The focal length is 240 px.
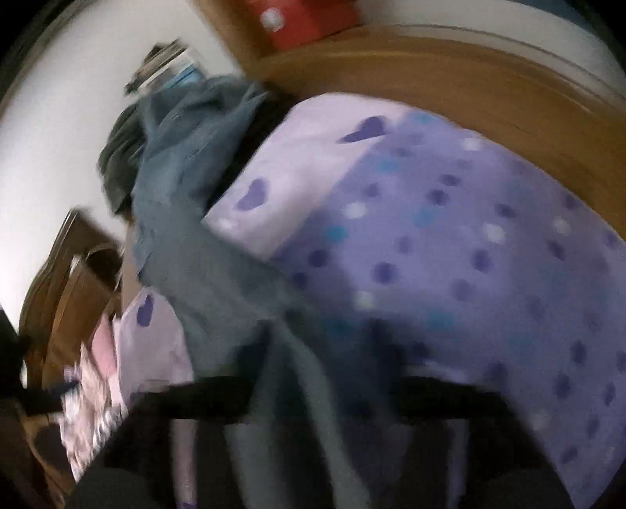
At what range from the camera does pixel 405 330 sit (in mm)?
119

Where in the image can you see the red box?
(305,19)

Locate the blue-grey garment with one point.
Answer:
(187, 156)

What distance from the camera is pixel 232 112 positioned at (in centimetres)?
31.5

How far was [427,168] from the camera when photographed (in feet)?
0.502

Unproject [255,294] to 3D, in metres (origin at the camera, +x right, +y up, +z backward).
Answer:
(-0.043, -0.022, -0.168)

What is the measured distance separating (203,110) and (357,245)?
382mm

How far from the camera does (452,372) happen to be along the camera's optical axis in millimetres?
98

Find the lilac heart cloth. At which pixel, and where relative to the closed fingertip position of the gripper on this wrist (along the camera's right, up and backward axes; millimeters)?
[313, 165], offset (-3, 126, -77)

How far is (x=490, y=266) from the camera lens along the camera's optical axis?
0.362 ft

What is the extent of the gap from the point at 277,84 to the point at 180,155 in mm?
201

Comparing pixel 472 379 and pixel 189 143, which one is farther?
pixel 189 143

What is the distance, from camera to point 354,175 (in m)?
0.179

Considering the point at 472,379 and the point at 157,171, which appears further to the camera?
the point at 157,171

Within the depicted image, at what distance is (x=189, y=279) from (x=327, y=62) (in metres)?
0.289

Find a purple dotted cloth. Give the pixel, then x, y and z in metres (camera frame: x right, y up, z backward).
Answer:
[449,255], at (0.078, 0.005, -0.125)

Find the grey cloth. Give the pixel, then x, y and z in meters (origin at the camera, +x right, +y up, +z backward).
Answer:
(243,282), at (-0.056, -0.015, -0.178)

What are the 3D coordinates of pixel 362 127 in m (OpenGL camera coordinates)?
(0.043, 0.126, -0.195)

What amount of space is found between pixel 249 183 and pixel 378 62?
0.613 feet

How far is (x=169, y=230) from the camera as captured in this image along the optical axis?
0.260 metres

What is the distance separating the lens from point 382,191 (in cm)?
16.3

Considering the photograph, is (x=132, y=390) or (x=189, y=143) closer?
(x=132, y=390)
